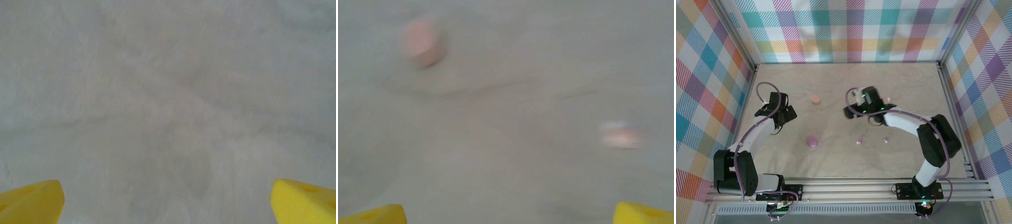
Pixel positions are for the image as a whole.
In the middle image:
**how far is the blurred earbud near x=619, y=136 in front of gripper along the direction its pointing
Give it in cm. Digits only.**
9.6

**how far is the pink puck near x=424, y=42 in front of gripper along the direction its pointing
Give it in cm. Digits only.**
20.0

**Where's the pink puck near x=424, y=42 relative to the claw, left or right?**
left

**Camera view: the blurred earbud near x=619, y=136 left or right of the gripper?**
right

